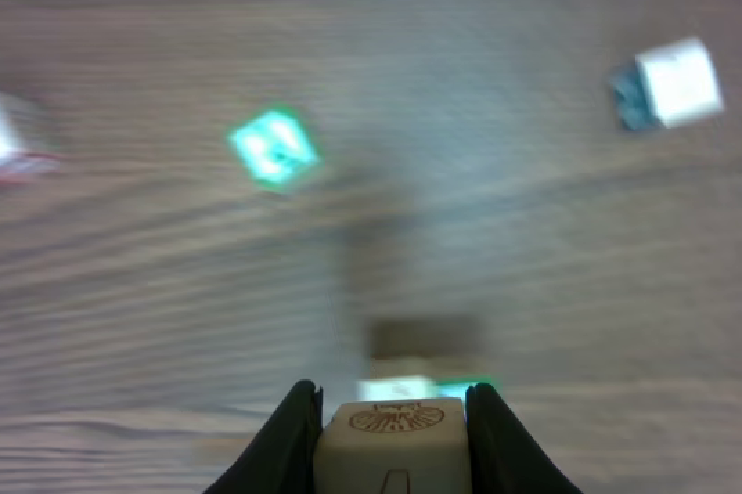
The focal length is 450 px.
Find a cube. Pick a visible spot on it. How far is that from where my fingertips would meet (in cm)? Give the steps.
Where the fingertips would meet: pixel (408, 407), depth ≈ 9.5 cm
Cube: pixel (393, 444), depth ≈ 7.7 cm
Ahead = object depth - fingertip depth = 7.7 - 9.5 = -1.8 cm
Right of the fingertips ≈ -0.3 cm
Down from the fingertips ≈ 0.0 cm
Total distance = √(ahead² + right² + down²) = √((-1.8)² + (-0.3)² + 0.0²) = 1.8 cm
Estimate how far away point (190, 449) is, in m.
0.23
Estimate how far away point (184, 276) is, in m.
0.23
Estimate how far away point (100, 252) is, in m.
0.23
